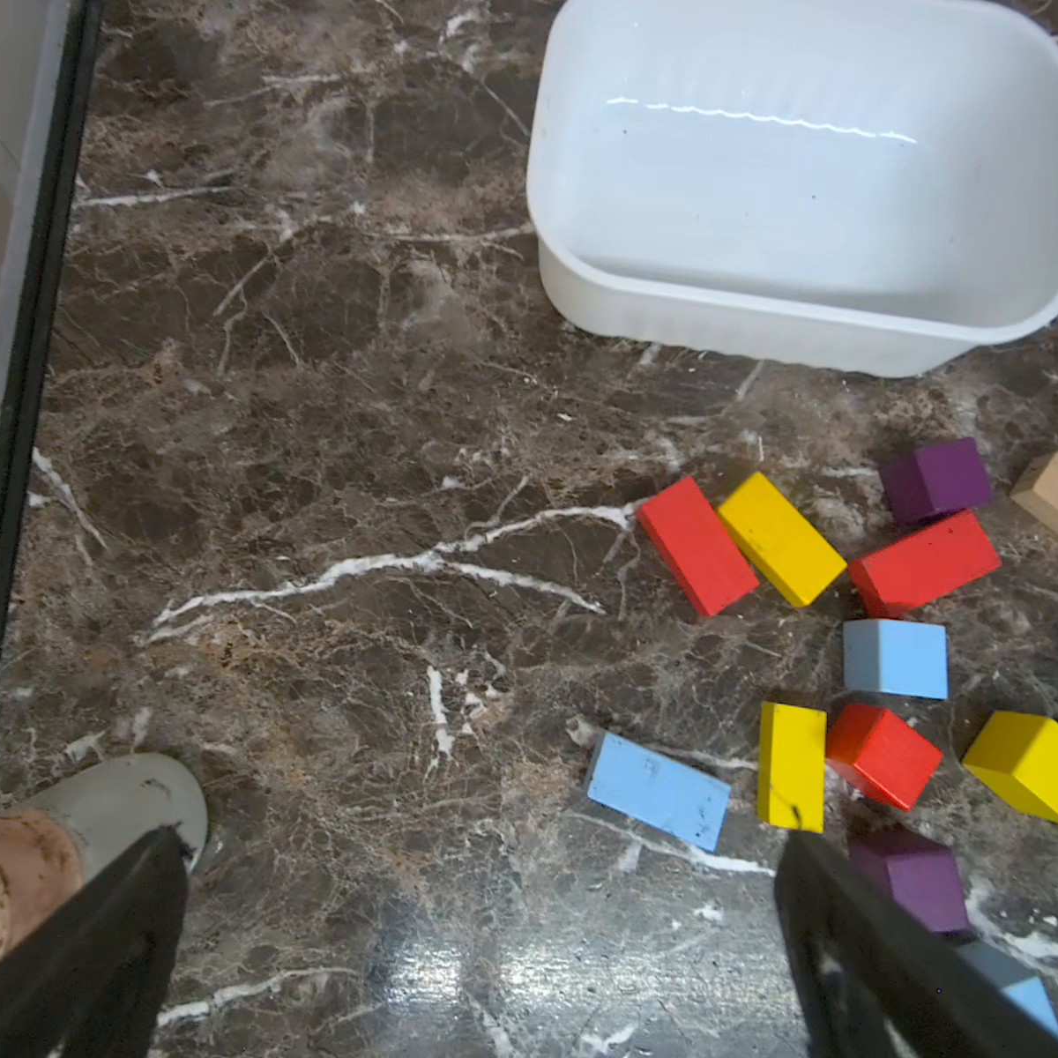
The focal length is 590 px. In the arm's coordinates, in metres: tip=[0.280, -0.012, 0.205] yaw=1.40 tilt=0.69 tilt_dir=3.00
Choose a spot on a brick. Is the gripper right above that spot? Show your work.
Brick: pixel (784, 545)
Where the gripper would land: (495, 732)
Offset right in the image ≈ 0.141 m
Offset up in the image ≈ 0.081 m
Image right, in the arm's axes = (cos(yaw), sin(yaw)) = (cos(1.40), sin(1.40)) = (0.170, 0.985)
Image up, in the arm's axes = (-sin(yaw), cos(yaw)) = (-0.985, 0.170)
Move = offset right × image right + offset up × image up = 0.141 × (0.170, 0.985) + 0.081 × (-0.985, 0.170) = (-0.056, 0.153) m
New position = tip + move = (0.280, -0.012) + (-0.056, 0.153) = (0.224, 0.141) m
Distance to move = √((-0.056)² + 0.153²) = 0.163 m
Lined up (within 0.02 m)? 0.163 ≥ 0.02, so no
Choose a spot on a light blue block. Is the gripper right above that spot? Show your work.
Light blue block: pixel (666, 795)
Where the gripper would land: (495, 732)
Offset right in the image ≈ 0.077 m
Offset up in the image ≈ -0.025 m
Image right, in the arm's axes = (cos(yaw), sin(yaw)) = (cos(1.40), sin(1.40)) = (0.170, 0.985)
Image up, in the arm's axes = (-sin(yaw), cos(yaw)) = (-0.985, 0.170)
Move = offset right × image right + offset up × image up = 0.077 × (0.170, 0.985) + (-0.025) × (-0.985, 0.170) = (0.038, 0.072) m
New position = tip + move = (0.280, -0.012) + (0.038, 0.072) = (0.318, 0.060) m
Distance to move = √(0.038² + 0.072²) = 0.081 m
Lined up (within 0.02 m)? 0.081 ≥ 0.02, so no
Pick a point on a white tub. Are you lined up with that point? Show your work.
White tub: pixel (808, 174)
Where the gripper would land: (495, 732)
Offset right in the image ≈ 0.181 m
Offset up in the image ≈ 0.281 m
Image right, in the arm's axes = (cos(yaw), sin(yaw)) = (cos(1.40), sin(1.40)) = (0.170, 0.985)
Image up, in the arm's axes = (-sin(yaw), cos(yaw)) = (-0.985, 0.170)
Move = offset right × image right + offset up × image up = 0.181 × (0.170, 0.985) + 0.281 × (-0.985, 0.170) = (-0.246, 0.226) m
New position = tip + move = (0.280, -0.012) + (-0.246, 0.226) = (0.034, 0.214) m
Distance to move = √((-0.246)² + 0.226²) = 0.334 m
Lined up (within 0.02 m)? 0.334 ≥ 0.02, so no
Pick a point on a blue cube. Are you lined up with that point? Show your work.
Blue cube: pixel (896, 651)
Where the gripper would land: (495, 732)
Offset right in the image ≈ 0.178 m
Offset up in the image ≈ 0.033 m
Image right, in the arm's axes = (cos(yaw), sin(yaw)) = (cos(1.40), sin(1.40)) = (0.170, 0.985)
Image up, in the arm's axes = (-sin(yaw), cos(yaw)) = (-0.985, 0.170)
Move = offset right × image right + offset up × image up = 0.178 × (0.170, 0.985) + 0.033 × (-0.985, 0.170) = (-0.002, 0.181) m
New position = tip + move = (0.280, -0.012) + (-0.002, 0.181) = (0.278, 0.169) m
Distance to move = √((-0.002)² + 0.181²) = 0.181 m
Lined up (within 0.02 m)? 0.181 ≥ 0.02, so no
